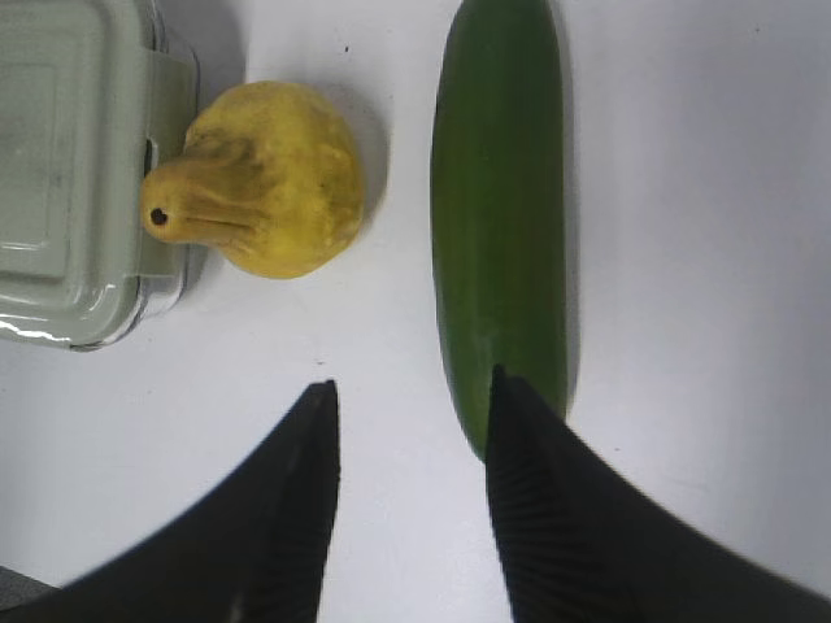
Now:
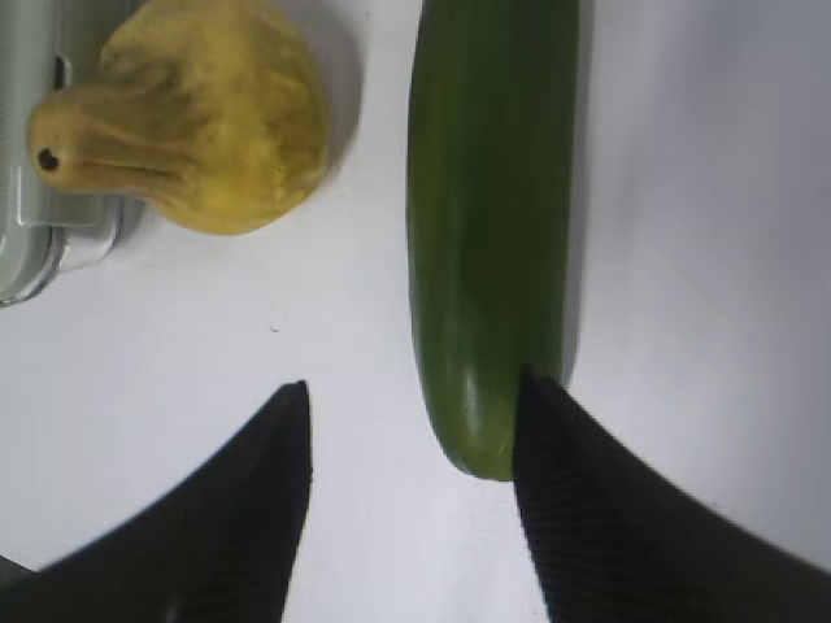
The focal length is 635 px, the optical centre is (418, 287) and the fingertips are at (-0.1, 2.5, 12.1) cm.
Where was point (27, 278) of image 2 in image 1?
[118, 322]
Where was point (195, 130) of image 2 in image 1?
[266, 191]
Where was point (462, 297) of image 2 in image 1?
[483, 315]
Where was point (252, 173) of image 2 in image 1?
[308, 224]
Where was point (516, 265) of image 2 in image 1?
[525, 285]
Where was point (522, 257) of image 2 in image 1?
[530, 279]
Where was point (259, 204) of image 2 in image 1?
[312, 250]
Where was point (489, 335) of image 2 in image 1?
[507, 344]
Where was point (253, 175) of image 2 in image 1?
[309, 226]
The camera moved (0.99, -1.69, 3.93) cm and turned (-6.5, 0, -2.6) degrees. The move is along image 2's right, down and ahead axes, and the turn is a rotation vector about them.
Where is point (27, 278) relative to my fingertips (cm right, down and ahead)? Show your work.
Match in image 1: (118, 322)
Lens distortion: small
With the camera's turn undone = (118, 322) rotated by (6.5, 0, 2.6) degrees = (118, 236)
Disparity in x = 118 - 27 = 91 px
Pixels from centre = 118 - 418 = -300 px
Depth = (focal length * move right - pixels from centre * move ahead) / disparity = (635 * 0.99 - (-300) * 3.93) / 91 = (628.65 - (-1179)) / 91 = 1807.65 / 91 = 19.9 cm
Right of the camera ~ -12.1 cm
Down from the camera ~ -0.3 cm
From the fingertips = (right, down, depth) - fingertips = (-12.1, -0.3, 19.9) - (-0.1, 2.5, 12.1) = (-12.0, -2.8, 7.8) cm
Between the fingers? no
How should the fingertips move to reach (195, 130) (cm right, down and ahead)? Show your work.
Match in image 1: (266, 191)
Lens distortion: small
With the camera's turn undone = (266, 191) rotated by (6.5, 0, 2.6) degrees = (269, 109)
Disparity in x = 269 - 195 = 74 px
Pixels from centre = 269 - 418 = -149 px
Depth = (focal length * move right - pixels from centre * move ahead) / disparity = (635 * 0.99 - (-149) * 3.93) / 74 = (628.65 - (-585.57)) / 74 = 1214.22 / 74 = 16.4 cm
Right of the camera = (x - centre x) * depth / focal length = (195 - 418) * 16.4 / 635 = -5.8 cm
Down from the camera = (y - centre y) * depth / focal length = (130 - 287) * 16.4 / 635 = -4.1 cm
From the fingertips = (right, down, depth) - fingertips = (-5.8, -4.1, 16.4) - (-0.1, 2.5, 12.1) = (-5.7, -6.6, 4.3) cm
Between the fingers? no
